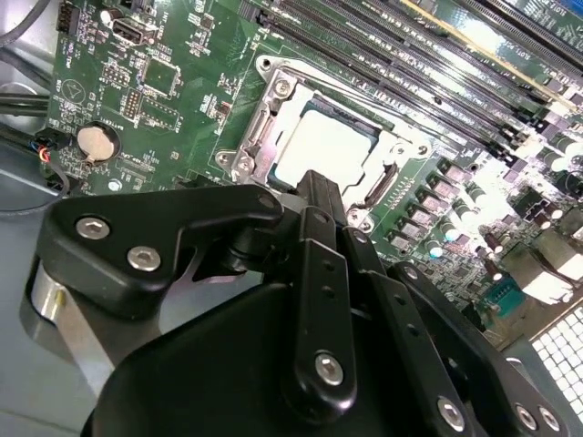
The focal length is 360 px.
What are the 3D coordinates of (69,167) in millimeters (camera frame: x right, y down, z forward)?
(-130, -29, 212)

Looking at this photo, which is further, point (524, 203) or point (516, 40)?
point (524, 203)

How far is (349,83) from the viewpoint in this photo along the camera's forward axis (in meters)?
0.178

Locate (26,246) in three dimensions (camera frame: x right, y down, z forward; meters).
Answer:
(-0.131, 0.015, 0.178)

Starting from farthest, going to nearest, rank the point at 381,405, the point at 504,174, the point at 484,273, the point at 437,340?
the point at 484,273
the point at 504,174
the point at 437,340
the point at 381,405

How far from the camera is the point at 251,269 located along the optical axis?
11.0cm

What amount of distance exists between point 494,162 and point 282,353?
0.181 m

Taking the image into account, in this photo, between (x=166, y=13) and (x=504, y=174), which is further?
(x=504, y=174)

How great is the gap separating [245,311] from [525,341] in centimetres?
21.8

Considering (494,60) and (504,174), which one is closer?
(494,60)

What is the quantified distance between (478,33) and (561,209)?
10.8 centimetres

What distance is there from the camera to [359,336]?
0.085 m

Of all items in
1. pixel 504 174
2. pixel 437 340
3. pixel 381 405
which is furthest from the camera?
pixel 504 174

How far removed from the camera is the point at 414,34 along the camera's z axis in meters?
0.165

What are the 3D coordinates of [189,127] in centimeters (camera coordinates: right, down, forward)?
(-5.5, -4.8, 19.5)

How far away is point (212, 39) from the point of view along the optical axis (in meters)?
0.172

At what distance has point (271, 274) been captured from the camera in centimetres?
10.5

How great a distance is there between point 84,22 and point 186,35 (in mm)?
49

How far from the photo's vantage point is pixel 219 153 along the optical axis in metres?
0.202

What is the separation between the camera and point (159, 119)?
19.4cm

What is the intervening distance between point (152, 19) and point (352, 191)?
0.431 ft

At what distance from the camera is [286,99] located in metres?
0.181

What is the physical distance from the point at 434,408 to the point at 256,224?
0.065m
